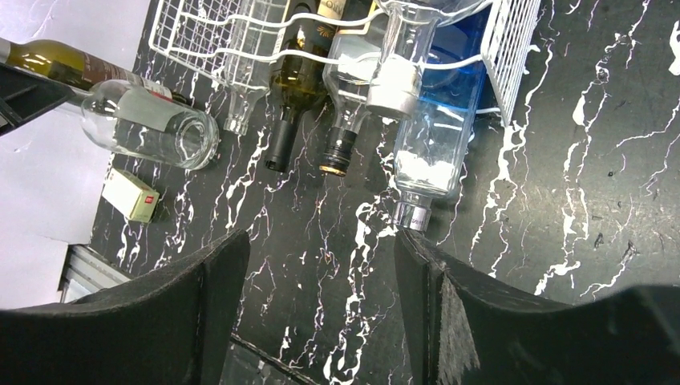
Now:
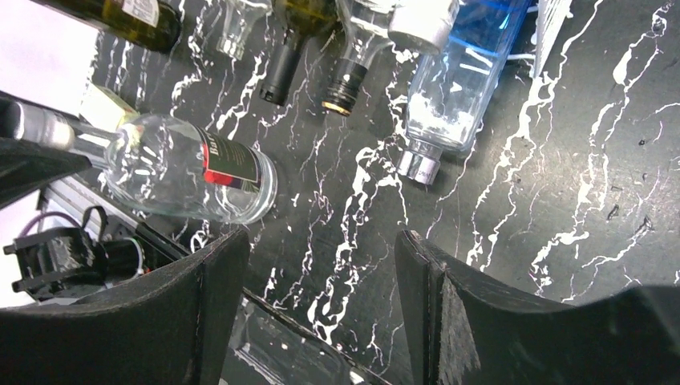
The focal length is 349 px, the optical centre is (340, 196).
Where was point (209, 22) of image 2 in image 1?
[216, 105]
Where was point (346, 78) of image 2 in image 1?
[339, 143]
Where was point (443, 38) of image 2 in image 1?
[411, 107]
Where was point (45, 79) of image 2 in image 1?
[71, 168]
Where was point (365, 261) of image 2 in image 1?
[374, 311]
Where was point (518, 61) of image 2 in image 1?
[489, 114]
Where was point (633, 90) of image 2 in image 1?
[593, 129]
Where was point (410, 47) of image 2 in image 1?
[387, 116]
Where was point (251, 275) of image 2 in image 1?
[266, 336]
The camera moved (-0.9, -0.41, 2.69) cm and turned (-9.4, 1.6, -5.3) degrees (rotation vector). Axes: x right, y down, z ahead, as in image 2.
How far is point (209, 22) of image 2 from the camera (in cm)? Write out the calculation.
In image 1: (216, 105)
Lens distortion: small
Corrected for the turn = (216, 105) rotated by (9.4, -1.6, 5.3) degrees = (209, 27)
Shift in y = 27 − 22 = 5 px, too small to triangulate
Depth by eye ≈ 48.1 cm
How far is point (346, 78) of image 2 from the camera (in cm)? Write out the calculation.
In image 1: (339, 143)
Lens distortion: small
Corrected for the turn = (339, 143) rotated by (9.4, -1.6, 5.3) degrees = (337, 82)
Shift in x = 337 − 346 = -9 px, too small to triangulate
Depth by eye ≈ 31.2 cm
